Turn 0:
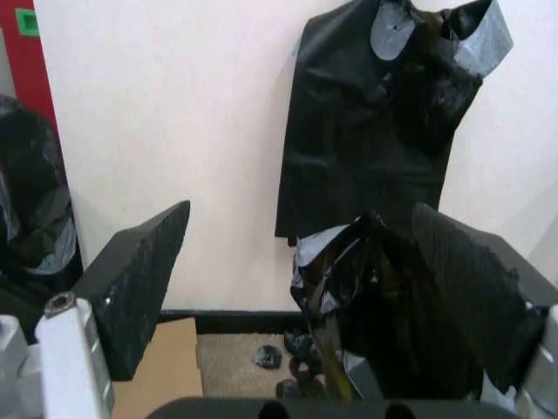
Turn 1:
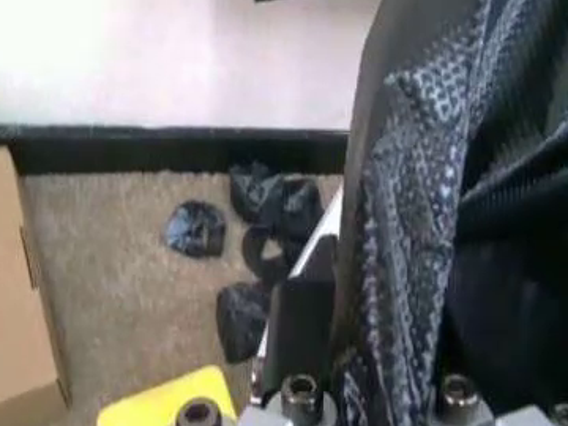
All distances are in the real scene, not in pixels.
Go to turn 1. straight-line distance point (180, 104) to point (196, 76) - 3.2 centimeters.
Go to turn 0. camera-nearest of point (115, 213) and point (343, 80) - Point (343, 80).
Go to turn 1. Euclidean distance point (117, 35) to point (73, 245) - 16.7 centimeters.
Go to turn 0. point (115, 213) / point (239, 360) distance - 36.5 centimeters.
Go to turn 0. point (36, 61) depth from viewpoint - 61.7 centimeters.
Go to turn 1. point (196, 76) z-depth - 51.2 centimeters.
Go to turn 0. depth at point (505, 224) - 66.9 centimeters.
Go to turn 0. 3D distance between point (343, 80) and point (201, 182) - 31.6 centimeters.
